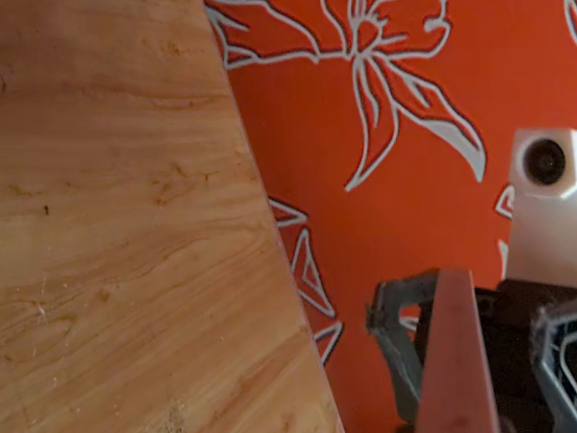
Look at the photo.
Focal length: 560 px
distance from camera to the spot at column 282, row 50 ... 71.8 centimetres
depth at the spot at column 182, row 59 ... 58.5 centimetres
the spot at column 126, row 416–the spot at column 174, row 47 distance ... 31.8 centimetres
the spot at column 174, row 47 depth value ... 58.0 centimetres
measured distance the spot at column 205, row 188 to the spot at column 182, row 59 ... 12.4 centimetres
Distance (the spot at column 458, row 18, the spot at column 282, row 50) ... 22.5 centimetres
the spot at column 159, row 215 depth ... 49.3 centimetres
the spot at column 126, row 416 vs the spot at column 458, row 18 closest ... the spot at column 126, row 416
